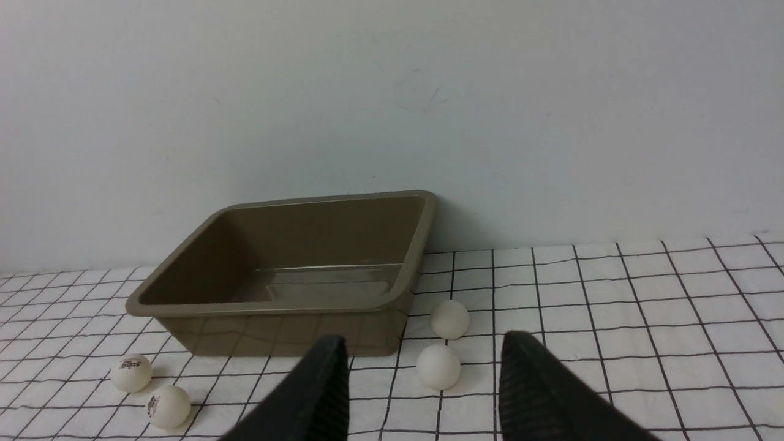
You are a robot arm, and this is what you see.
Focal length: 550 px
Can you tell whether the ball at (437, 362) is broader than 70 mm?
No.
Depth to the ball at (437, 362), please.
49.2 cm.
